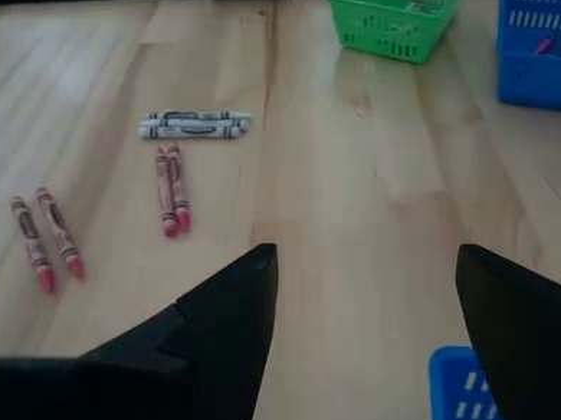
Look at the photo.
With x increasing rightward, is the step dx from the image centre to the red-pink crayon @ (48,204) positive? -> no
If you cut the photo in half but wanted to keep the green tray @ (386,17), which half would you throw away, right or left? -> left
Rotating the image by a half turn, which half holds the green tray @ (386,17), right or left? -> left
